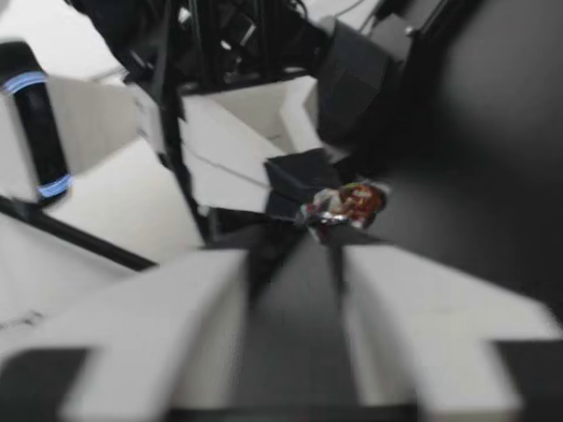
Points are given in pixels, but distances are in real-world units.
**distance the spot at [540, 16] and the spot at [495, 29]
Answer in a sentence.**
From the spot at [540, 16] to the spot at [495, 29] it is 51mm.

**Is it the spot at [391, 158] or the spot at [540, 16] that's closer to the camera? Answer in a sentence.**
The nearer to the camera, of the spot at [391, 158] and the spot at [540, 16], is the spot at [540, 16].

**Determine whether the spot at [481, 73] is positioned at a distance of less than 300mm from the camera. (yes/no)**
no

